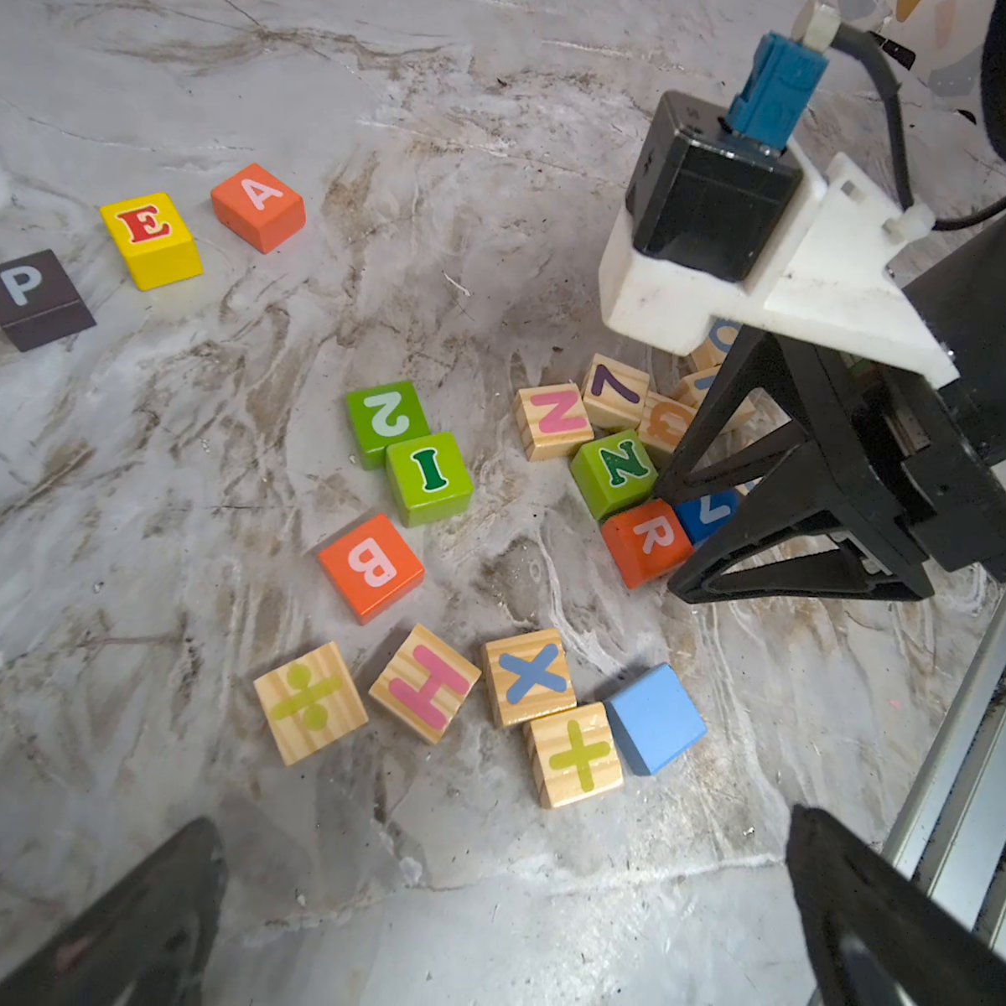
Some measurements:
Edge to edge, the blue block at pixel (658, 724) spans 3.4cm.
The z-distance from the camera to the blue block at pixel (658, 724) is 21.8cm.
